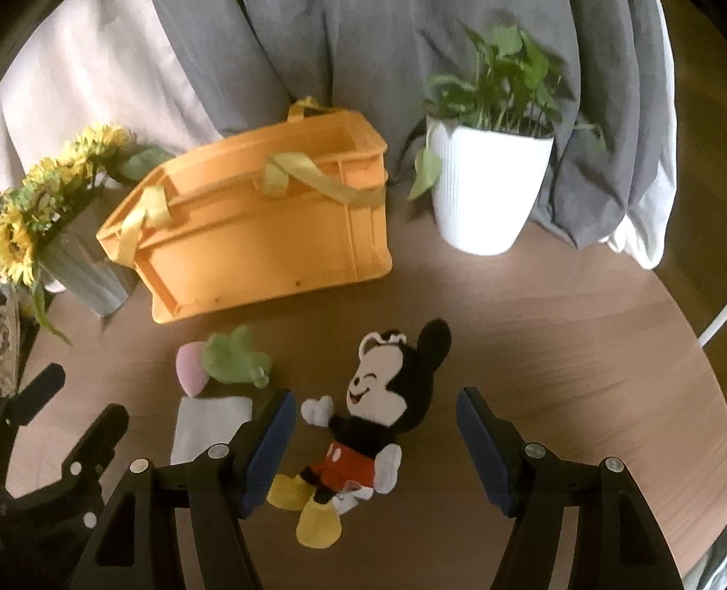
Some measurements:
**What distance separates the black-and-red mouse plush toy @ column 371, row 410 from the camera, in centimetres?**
approximately 17.2 cm

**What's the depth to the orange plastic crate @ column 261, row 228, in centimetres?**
approximately 25.0 cm

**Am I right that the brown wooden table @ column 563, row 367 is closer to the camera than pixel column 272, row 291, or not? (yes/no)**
yes

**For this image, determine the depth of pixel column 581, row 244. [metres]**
approximately 0.326 m

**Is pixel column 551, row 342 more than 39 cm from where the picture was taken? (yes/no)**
no

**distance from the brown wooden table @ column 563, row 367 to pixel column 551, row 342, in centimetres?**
approximately 2.9 cm

